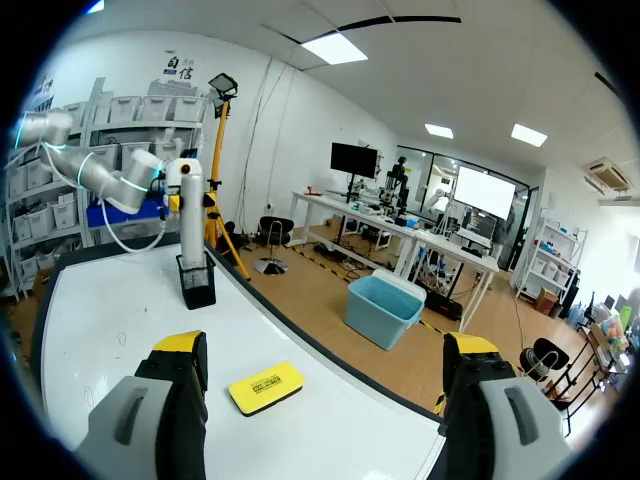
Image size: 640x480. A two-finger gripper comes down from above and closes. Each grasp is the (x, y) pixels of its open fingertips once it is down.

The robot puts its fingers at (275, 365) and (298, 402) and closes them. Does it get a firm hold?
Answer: Yes

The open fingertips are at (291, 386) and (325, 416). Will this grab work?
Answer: No

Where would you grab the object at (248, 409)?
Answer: [[257, 371], [284, 412]]

